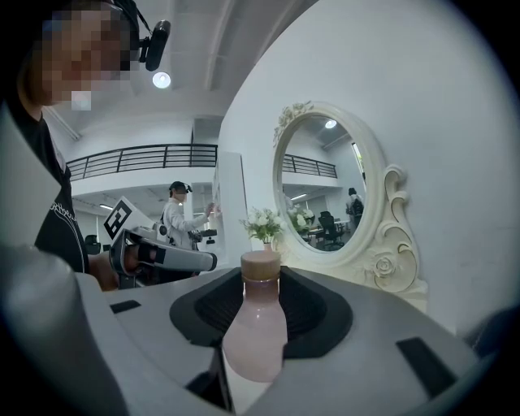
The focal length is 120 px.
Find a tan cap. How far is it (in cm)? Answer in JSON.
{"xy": [261, 266], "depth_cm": 9.0}
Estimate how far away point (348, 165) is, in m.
0.346
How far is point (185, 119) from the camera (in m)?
3.339
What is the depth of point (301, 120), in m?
0.471
